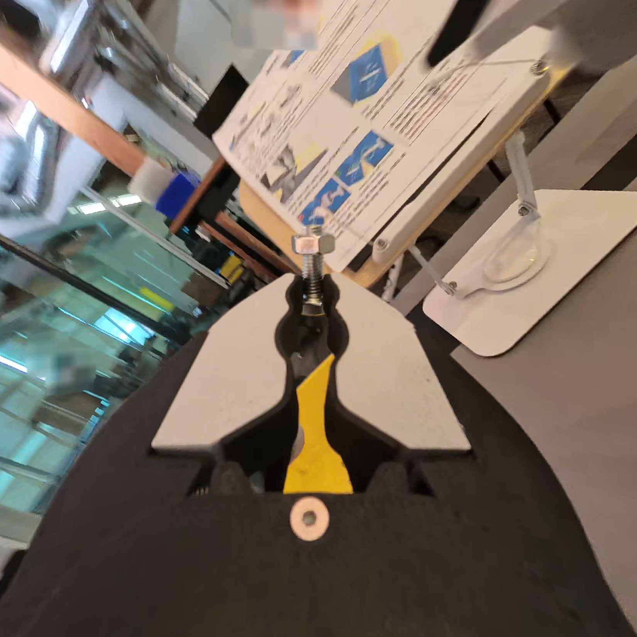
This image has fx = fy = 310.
The range from the camera to the bolt at 312,273 is 13.0 centimetres.
The z-distance from the camera to the grey desk at 582,454 is 24.9 centimetres.
Of the two, the surface at 115,79 and the tilted white stand at 534,265, the one nearest the camera is the tilted white stand at 534,265.
From the camera, the surface at 567,316 is more distant than the surface at 393,399 by 23.6 centimetres.
Weighing the surface at 122,283 against the surface at 593,212 for camera distance, the nearer is the surface at 593,212.
The camera sees the surface at 395,321 at a depth of 9.8 centimetres.
